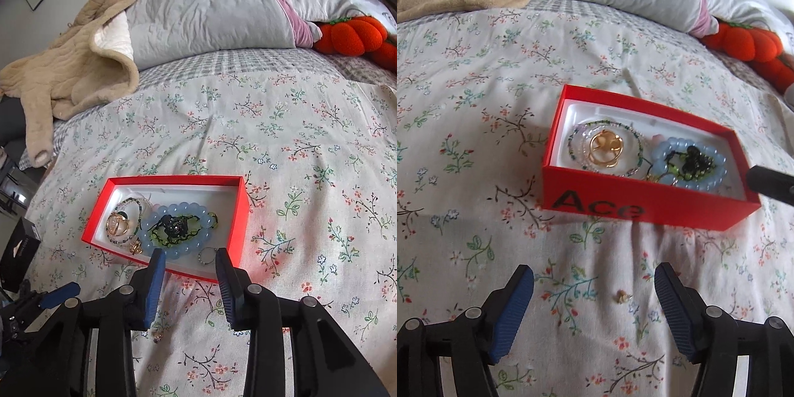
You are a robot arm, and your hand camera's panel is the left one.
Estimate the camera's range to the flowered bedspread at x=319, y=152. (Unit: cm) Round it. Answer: 21 centimetres, roughly.
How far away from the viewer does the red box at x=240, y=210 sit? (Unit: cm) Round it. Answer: Roughly 16 centimetres from the viewpoint.
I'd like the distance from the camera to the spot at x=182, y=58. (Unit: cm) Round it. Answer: Its depth is about 56 centimetres.
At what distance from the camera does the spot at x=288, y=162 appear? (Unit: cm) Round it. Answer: 22 centimetres or so.
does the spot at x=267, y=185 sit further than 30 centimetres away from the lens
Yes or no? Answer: No.
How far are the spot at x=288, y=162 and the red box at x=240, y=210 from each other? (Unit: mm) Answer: Looks like 114 millimetres.
